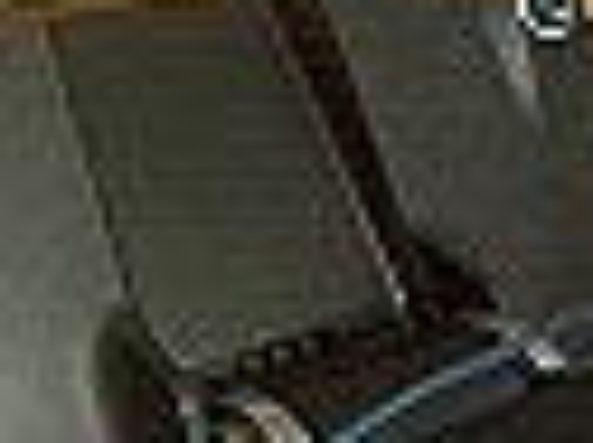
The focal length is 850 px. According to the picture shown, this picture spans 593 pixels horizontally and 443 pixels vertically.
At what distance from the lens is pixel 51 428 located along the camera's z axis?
41.3 cm

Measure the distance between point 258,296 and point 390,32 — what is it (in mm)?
201

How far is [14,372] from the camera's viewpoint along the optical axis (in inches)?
16.26

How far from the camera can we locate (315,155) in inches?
22.56

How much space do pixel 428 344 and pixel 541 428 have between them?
8.7 centimetres

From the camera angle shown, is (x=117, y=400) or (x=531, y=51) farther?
(x=531, y=51)

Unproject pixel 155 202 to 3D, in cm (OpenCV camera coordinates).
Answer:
(-8.5, -1.1, 50.8)

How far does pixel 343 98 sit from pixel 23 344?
265 millimetres

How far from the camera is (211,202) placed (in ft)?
1.723

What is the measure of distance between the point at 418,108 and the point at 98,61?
0.210 m

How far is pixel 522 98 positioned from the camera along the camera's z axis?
630 mm

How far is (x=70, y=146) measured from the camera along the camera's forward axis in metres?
0.459

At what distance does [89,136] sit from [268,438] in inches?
8.60

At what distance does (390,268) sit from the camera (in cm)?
56.5

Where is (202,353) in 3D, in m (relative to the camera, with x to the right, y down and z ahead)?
(-0.054, 0.076, 0.490)

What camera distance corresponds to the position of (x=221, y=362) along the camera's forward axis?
0.492 metres

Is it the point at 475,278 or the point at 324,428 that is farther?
the point at 475,278

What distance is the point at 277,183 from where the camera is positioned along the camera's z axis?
0.552 m

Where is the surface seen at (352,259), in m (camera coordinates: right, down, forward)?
(0.033, 0.024, 0.560)

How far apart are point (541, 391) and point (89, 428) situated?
8.45 inches
